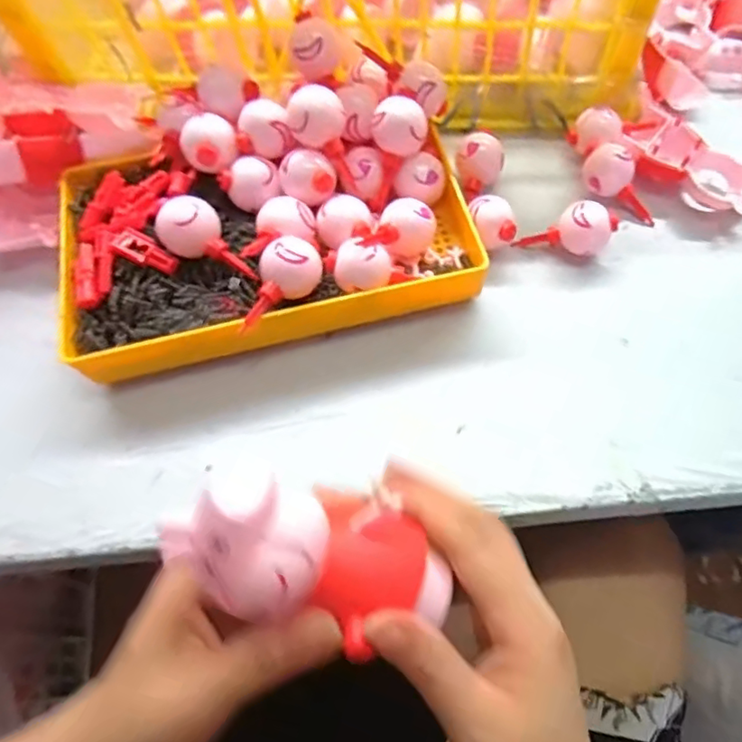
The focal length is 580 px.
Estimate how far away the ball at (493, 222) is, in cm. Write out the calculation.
Edge pixels: (484, 194), (505, 246)
Real span ≈ 3.7 cm
Apparent span = √((505 − 484)² + (246 − 194)²) = 56 px
Distance = focal length × real span ÷ apparent span = 580 × 3.7 ÷ 56 = 38.3 cm
